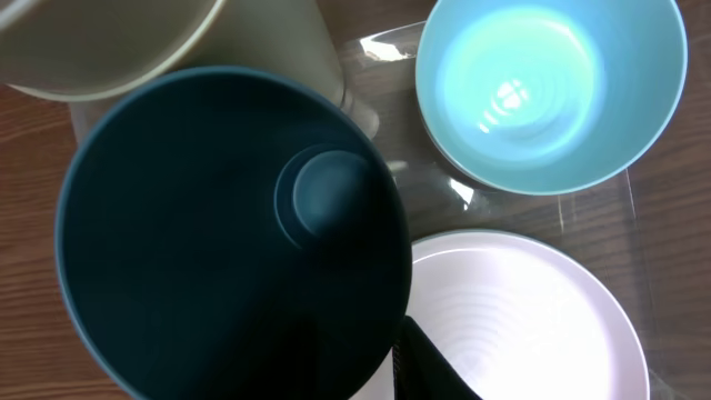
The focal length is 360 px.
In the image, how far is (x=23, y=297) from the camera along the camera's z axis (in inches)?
12.04

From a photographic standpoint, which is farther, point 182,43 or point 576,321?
point 576,321

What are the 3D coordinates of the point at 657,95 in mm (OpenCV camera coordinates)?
(144, -51, 171)

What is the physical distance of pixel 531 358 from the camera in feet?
0.74

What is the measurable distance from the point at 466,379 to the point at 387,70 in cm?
21.3

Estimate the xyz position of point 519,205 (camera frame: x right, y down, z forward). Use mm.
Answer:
(110, 3, 244)

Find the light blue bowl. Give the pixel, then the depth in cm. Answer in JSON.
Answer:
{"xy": [551, 90], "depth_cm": 21.1}

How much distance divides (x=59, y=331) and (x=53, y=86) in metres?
0.32

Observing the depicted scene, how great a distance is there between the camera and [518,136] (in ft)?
0.71

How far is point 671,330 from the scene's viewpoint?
23.5 cm

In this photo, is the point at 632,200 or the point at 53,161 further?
the point at 53,161

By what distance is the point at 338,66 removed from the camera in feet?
0.74

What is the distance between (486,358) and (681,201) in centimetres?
16.1

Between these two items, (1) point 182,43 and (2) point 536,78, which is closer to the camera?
(1) point 182,43

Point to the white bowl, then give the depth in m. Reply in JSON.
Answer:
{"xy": [533, 322], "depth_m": 0.227}

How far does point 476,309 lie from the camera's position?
0.23m

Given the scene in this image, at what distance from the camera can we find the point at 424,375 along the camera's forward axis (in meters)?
0.06

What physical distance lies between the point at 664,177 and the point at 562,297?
0.344 ft

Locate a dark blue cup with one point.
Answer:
(222,232)

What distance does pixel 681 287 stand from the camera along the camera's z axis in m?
0.23
